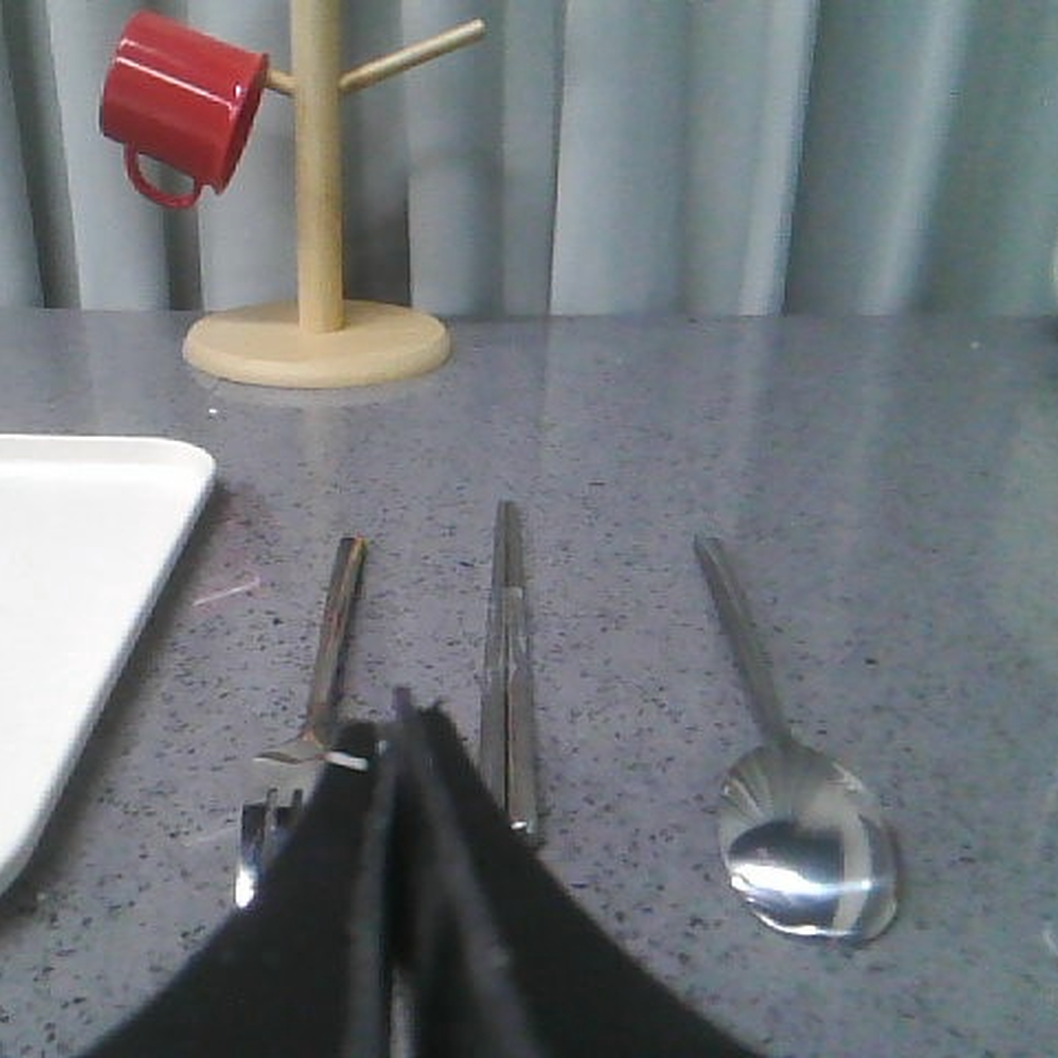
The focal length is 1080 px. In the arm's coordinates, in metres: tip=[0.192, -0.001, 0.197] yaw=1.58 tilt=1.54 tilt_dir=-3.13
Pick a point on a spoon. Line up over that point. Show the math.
Spoon: pixel (787, 781)
Going straight down, the gripper lands: below the picture
Offset right in the picture ~ 0.087 m
Offset up in the picture ~ 0.118 m
Picture right, in the arm's axes = (cos(yaw), sin(yaw)) = (cos(1.58), sin(1.58)) = (-0.009, 1.000)
Picture up, in the arm's axes = (-sin(yaw), cos(yaw)) = (-1.000, -0.009)
Move = offset right * picture right + offset up * picture up = 0.087 * (-0.009, 1.000) + 0.118 * (-1.000, -0.009) = (-0.119, 0.086) m
Goal = tip + move = (0.192, -0.001) + (-0.119, 0.086) = (0.073, 0.085) m
Distance to move = sqrt((-0.119)**2 + 0.086**2) = 0.147 m
Lined up before the move (within 0.02 m)? 0.147 >= 0.02, so no
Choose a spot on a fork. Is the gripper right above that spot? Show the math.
Fork: pixel (329, 655)
Going straight down, the gripper lands: below the picture
Offset right in the picture ~ -0.023 m
Offset up in the picture ~ 0.174 m
Picture right, in the arm's axes = (cos(yaw), sin(yaw)) = (cos(1.58), sin(1.58)) = (-0.009, 1.000)
Picture up, in the arm's axes = (-sin(yaw), cos(yaw)) = (-1.000, -0.009)
Move = offset right * picture right + offset up * picture up = -0.023 * (-0.009, 1.000) + 0.174 * (-1.000, -0.009) = (-0.174, -0.025) m
Goal = tip + move = (0.192, -0.001) + (-0.174, -0.025) = (0.018, -0.026) m
Distance to move = sqrt((-0.174)**2 + (-0.025)**2) = 0.176 m
Lined up (within 0.02 m)? 0.176 >= 0.02, so no
